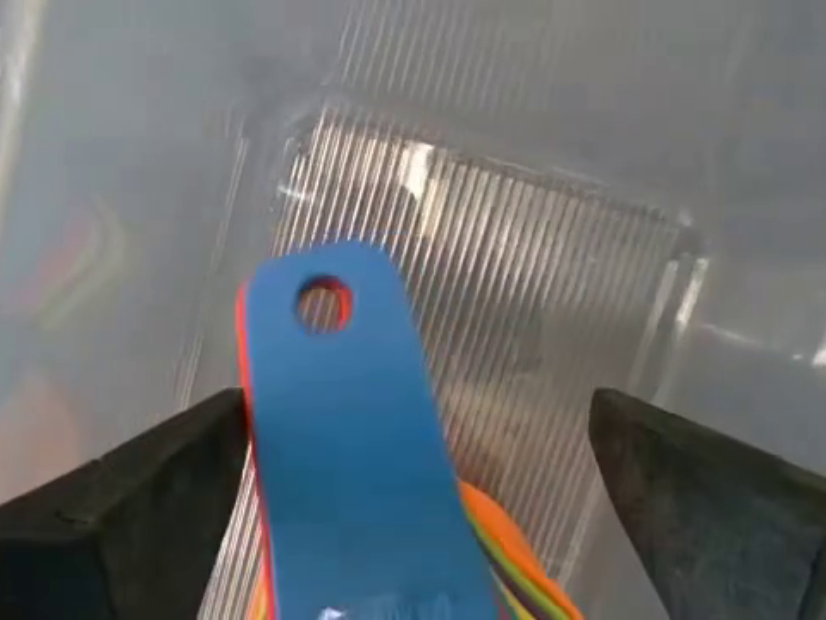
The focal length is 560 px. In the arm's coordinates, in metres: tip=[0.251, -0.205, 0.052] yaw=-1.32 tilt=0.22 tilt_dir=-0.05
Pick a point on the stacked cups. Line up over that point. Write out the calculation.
Stacked cups: pixel (351, 429)
Where the gripper would land: (422, 412)
Offset right in the picture: about -0.014 m
Offset up in the picture: about 0.002 m
Picture right, in the arm's axes = (cos(yaw), sin(yaw)) = (cos(-1.32), sin(-1.32)) = (0.248, -0.969)
Picture up, in the arm's axes = (-sin(yaw), cos(yaw)) = (0.969, 0.248)
Move = offset right * picture right + offset up * picture up = -0.014 * (0.248, -0.969) + 0.002 * (0.969, 0.248) = (-0.002, 0.014) m
New position = tip + move = (0.251, -0.205) + (-0.002, 0.014) = (0.249, -0.191) m
Length of the move = sqrt((-0.002)^2 + 0.014^2) = 0.014 m
Lined up already (within 0.02 m)? 0.014 < 0.02, so yes
